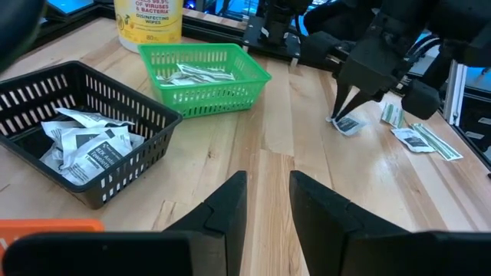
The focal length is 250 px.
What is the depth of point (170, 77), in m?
0.35
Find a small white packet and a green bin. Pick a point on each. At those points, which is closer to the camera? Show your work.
Small white packet: at (393, 114), depth ≈ 45.7 cm
Green bin: at (203, 99), depth ≈ 31.5 cm
Compare the depths: 31.5 < 45.7
Answer: green bin
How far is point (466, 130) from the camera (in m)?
0.59
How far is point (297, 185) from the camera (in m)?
0.09
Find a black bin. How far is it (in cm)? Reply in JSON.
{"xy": [67, 85], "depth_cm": 27.9}
